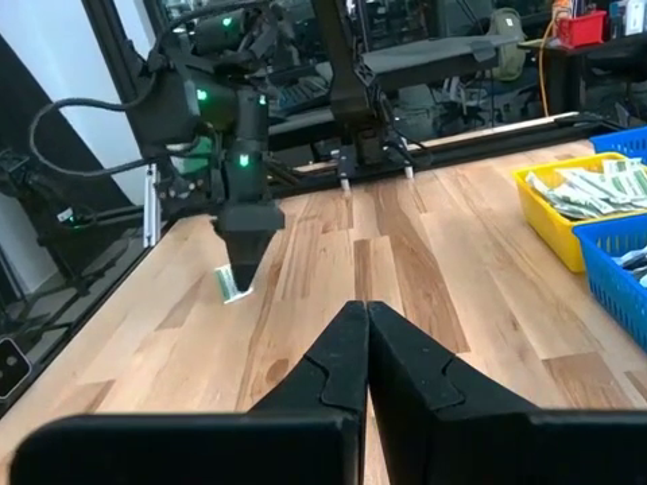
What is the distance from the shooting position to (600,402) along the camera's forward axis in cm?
26.3

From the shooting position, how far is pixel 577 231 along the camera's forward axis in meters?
0.339

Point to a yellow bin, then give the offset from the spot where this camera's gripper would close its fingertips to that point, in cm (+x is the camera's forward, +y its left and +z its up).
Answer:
[603,189], offset (29.6, -25.2, 6.9)

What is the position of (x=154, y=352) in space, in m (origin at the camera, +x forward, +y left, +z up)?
(0.421, 0.163, -0.106)

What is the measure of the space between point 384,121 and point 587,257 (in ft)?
1.437

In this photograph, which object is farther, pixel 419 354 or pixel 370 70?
pixel 370 70

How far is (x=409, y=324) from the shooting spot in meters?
0.090

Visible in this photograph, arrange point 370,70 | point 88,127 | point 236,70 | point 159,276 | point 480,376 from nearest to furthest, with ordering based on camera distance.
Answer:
1. point 480,376
2. point 236,70
3. point 159,276
4. point 370,70
5. point 88,127

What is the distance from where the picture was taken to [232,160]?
16.44 inches

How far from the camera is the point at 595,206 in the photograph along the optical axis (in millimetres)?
381

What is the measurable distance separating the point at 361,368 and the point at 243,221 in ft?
1.115

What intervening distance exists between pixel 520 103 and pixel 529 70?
21.2 centimetres

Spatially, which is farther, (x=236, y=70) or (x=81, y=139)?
(x=81, y=139)

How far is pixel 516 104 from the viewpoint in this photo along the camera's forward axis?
300.5cm

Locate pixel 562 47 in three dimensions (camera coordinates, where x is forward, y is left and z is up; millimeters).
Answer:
(2226, -1242, 1012)

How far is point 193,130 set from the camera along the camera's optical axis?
0.373 m

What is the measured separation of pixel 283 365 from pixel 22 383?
0.811 ft

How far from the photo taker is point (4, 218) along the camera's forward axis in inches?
103.52
